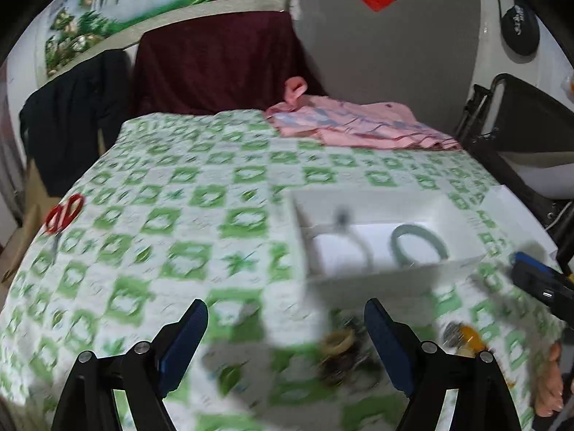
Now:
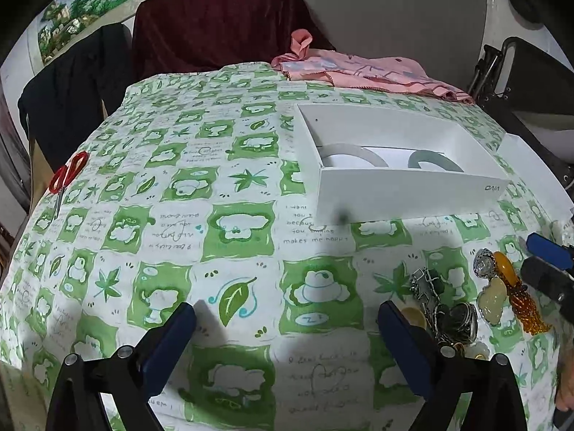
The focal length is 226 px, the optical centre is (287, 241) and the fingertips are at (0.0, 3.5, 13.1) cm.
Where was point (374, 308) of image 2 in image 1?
[347, 384]
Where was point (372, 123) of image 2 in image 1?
[357, 203]
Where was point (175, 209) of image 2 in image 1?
[173, 288]
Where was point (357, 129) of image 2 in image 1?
[342, 209]
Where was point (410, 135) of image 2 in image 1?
[394, 208]
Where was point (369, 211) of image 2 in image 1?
[346, 302]
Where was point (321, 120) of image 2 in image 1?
[309, 202]
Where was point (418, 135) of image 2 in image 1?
[402, 207]
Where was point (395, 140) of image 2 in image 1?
[380, 214]
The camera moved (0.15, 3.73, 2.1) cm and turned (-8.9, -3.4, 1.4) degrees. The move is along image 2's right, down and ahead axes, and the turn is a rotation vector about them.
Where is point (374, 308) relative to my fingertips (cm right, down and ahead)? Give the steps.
Same point in image 1: (347, 384)
Lens distortion: too large to triangulate
Depth ~ 11.2 cm
Right of the camera ~ 4.7 cm
Down from the camera ~ 3.6 cm
From the fingertips = (right, down, depth) - fingertips = (4.7, 3.6, 11.2) - (0.0, 3.5, 13.1) = (4.7, 0.1, -1.9) cm
Between the fingers? maybe
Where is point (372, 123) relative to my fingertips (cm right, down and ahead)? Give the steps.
Same point in image 1: (357, 203)
Lens distortion: too large to triangulate
Depth ~ 17.5 cm
Right of the camera ~ 7.8 cm
Down from the camera ~ -10.8 cm
From the fingertips = (right, down, depth) - fingertips = (7.8, -10.8, 17.5) - (0.0, 3.5, 13.1) = (7.8, -14.3, 4.4) cm
Between the fingers? no
